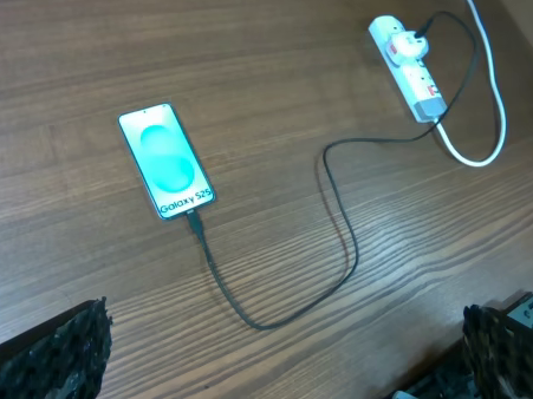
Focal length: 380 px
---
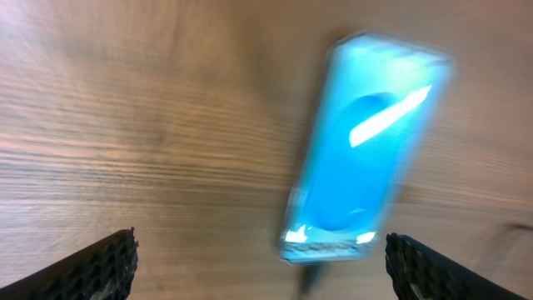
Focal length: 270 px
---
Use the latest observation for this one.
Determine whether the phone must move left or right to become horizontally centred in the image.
Left.
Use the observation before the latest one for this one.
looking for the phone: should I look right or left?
Left.
